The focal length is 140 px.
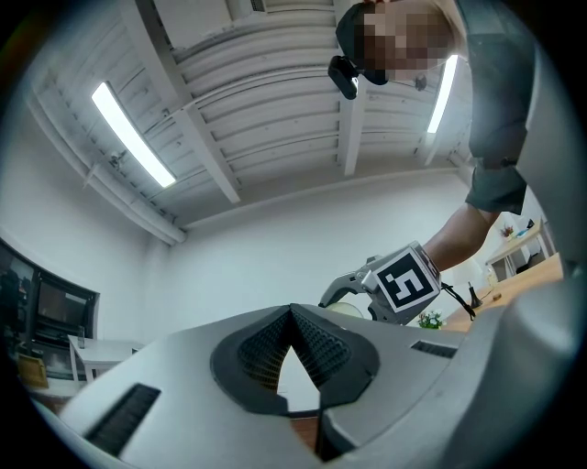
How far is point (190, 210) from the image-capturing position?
1884 millimetres

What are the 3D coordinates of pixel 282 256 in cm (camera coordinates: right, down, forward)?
(-12.6, 27.6, 150.6)

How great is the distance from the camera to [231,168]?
1532 millimetres

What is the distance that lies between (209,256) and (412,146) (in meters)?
3.471

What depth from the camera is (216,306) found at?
1328 millimetres

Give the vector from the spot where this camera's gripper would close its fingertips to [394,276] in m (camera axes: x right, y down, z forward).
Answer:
(0.119, 0.003, 0.037)

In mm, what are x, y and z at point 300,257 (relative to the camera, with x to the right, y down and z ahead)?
(65, 286, 1455)

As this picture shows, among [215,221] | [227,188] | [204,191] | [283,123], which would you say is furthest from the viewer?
[215,221]

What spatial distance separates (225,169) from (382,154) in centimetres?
216.2

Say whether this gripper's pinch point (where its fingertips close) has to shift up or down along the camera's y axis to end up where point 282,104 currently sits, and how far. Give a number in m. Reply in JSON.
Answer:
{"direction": "up", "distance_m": 1.305}

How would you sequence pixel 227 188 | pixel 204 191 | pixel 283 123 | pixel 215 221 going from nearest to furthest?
1. pixel 283 123
2. pixel 227 188
3. pixel 204 191
4. pixel 215 221

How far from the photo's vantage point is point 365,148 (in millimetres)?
1590

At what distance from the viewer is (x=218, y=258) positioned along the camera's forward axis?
164.0 cm

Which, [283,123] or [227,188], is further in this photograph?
[227,188]

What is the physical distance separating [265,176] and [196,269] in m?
1.583

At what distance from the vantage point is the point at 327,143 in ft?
4.902

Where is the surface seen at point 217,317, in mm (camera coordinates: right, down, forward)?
(-843, 954, 1260)

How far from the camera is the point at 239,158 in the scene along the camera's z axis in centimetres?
146.4

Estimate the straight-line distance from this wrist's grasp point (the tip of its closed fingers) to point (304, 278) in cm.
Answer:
130.6

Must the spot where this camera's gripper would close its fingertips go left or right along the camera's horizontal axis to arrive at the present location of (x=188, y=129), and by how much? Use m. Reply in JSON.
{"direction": "left", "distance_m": 0.948}

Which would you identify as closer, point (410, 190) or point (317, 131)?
point (317, 131)

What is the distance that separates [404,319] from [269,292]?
1.361 m

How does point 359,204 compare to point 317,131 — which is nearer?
point 317,131

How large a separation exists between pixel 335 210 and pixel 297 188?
562 mm

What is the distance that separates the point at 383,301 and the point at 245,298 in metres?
1.471

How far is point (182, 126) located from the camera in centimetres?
83.7

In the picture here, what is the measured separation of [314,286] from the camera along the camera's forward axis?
128.5 cm
